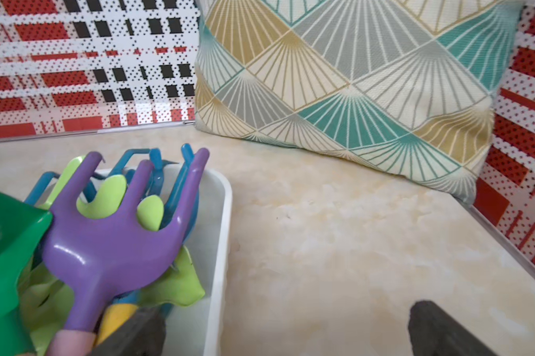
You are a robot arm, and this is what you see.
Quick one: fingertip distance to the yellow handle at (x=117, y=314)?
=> 9.9 cm.
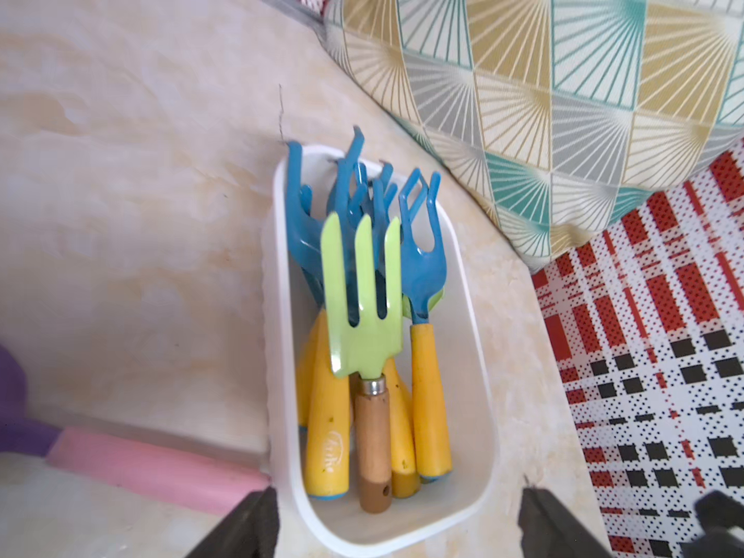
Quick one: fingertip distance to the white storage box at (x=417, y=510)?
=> 16.4 cm.
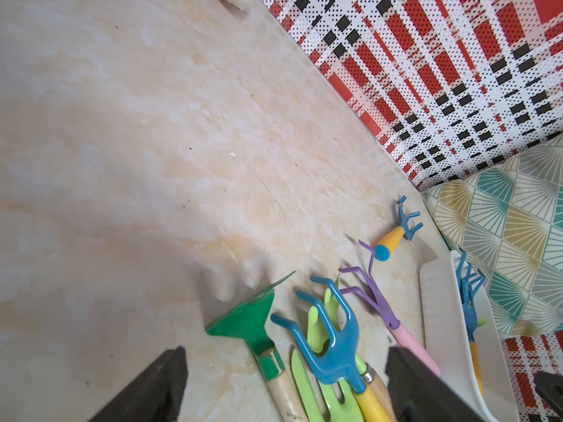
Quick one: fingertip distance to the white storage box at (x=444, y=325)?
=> 39.4 cm.
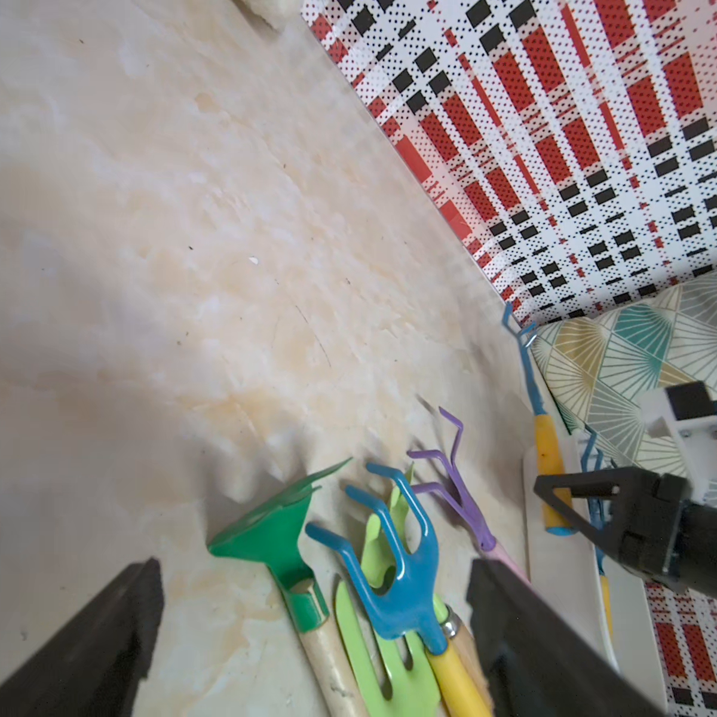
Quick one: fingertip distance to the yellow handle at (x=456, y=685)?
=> 22.9 cm.
